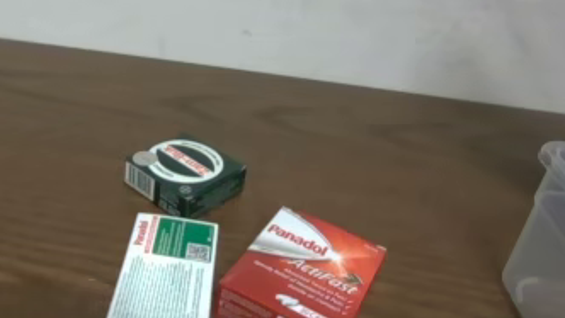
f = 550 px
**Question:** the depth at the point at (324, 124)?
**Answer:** Roughly 53 centimetres.

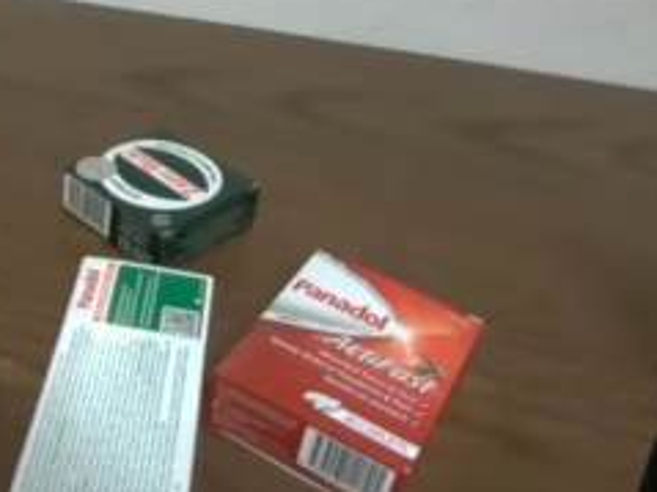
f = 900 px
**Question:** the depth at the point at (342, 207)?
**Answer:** Roughly 45 centimetres.

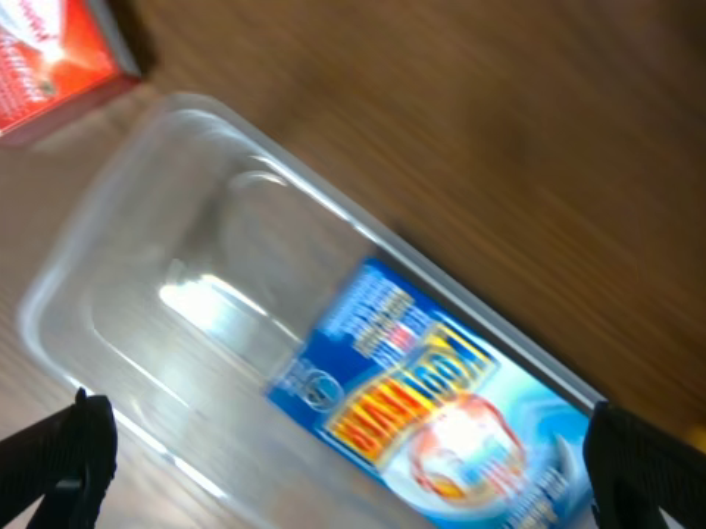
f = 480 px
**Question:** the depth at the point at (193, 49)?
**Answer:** Roughly 27 centimetres.

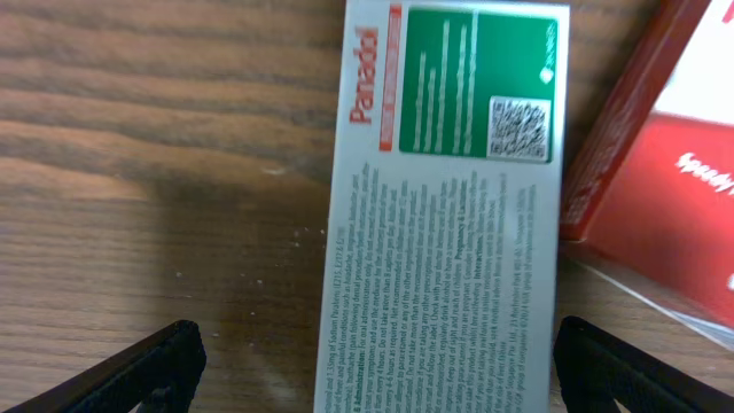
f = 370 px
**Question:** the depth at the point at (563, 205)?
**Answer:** Roughly 9 centimetres.

